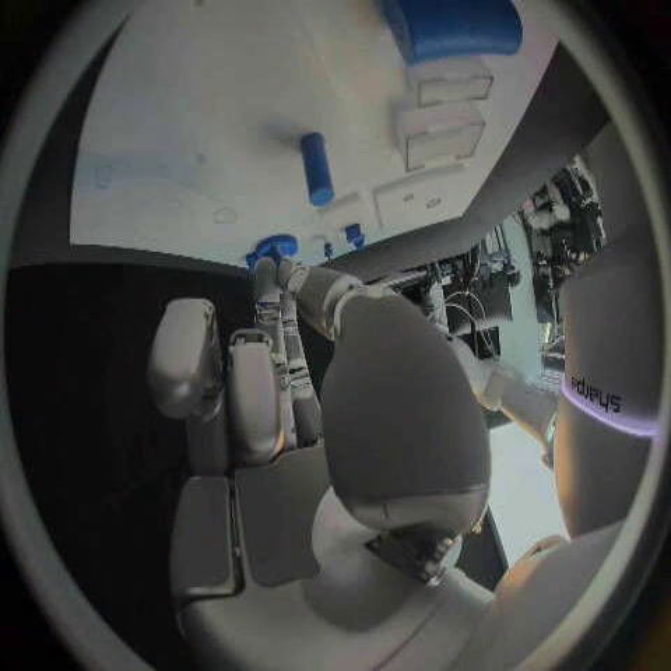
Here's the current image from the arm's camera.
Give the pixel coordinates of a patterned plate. I can't spot any patterned plate.
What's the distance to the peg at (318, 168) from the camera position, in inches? Somewhere near 3.8 in.
